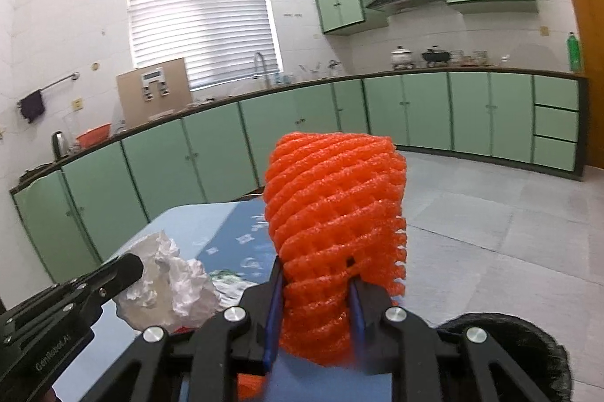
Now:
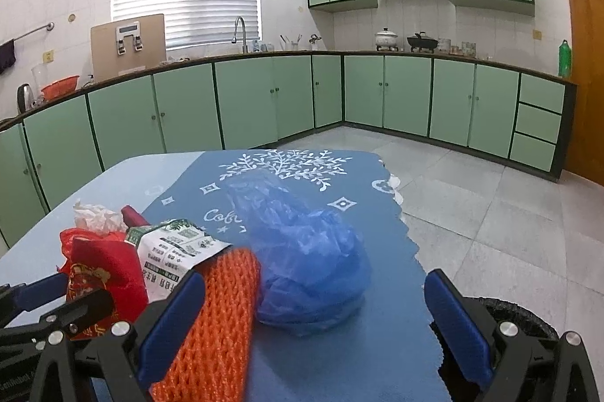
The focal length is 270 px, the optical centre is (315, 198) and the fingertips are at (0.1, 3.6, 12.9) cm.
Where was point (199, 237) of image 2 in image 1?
[239, 283]
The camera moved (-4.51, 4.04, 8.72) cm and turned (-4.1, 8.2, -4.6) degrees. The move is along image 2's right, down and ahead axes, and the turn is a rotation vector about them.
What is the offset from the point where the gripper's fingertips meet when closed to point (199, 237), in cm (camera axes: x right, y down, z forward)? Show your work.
In image 1: (239, 283)
Lens distortion: too large to triangulate
Depth ~ 20.7 cm
Right of the camera ~ -9.6 cm
Down from the camera ~ 3.2 cm
Offset = (right, down, depth) - fingertips = (-9.6, 3.2, 20.7) - (0.1, 3.6, 12.9) = (-9.7, -0.4, 7.8) cm
Between the fingers? no
